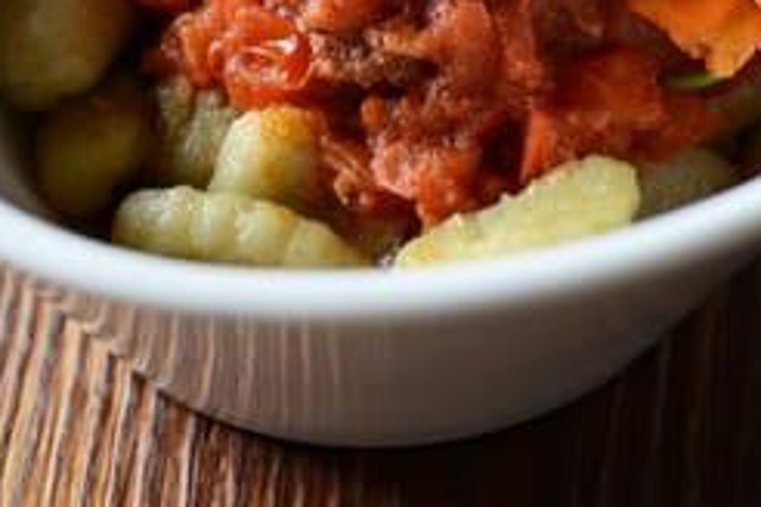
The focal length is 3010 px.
Operator: What's the depth to the pasta dumpling at column 227, row 230, in cm? Return JSON.
Robot: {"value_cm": 36.3}
Operator: distance camera pixel column 382, row 81
(in cm) Return JSON.
Robot: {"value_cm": 38.2}
Operator: Of pixel column 549, row 13 and pixel column 382, row 301, is the latter farther from the camera? Return JSON.
Robot: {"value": false}
Operator: What is the distance between the camera and pixel column 539, row 35, in cm? Return JSON.
Robot: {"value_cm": 38.2}
Operator: Tell me the distance between the pasta dumpling at column 227, row 230 and pixel column 539, row 35. (in cm) Return JSON.
Robot: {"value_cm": 5.0}
